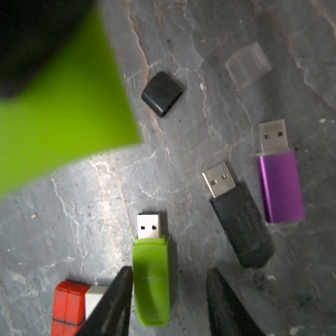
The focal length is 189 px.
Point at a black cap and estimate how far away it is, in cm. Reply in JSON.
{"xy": [162, 93], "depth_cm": 9.3}
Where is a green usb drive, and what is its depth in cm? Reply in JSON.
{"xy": [151, 276], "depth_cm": 9.3}
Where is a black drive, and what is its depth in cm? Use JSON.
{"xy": [238, 215], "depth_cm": 9.1}
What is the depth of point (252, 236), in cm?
9.1
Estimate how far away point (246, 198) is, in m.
0.091
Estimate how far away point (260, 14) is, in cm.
9.3
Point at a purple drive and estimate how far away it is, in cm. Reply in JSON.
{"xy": [281, 186], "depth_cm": 8.9}
